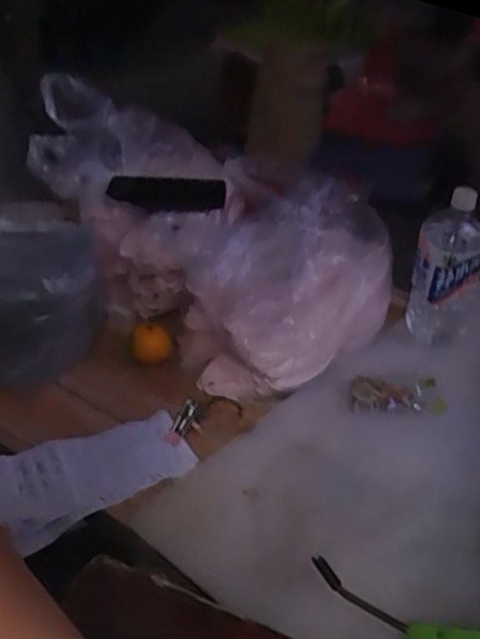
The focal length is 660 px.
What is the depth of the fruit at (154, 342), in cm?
80.6
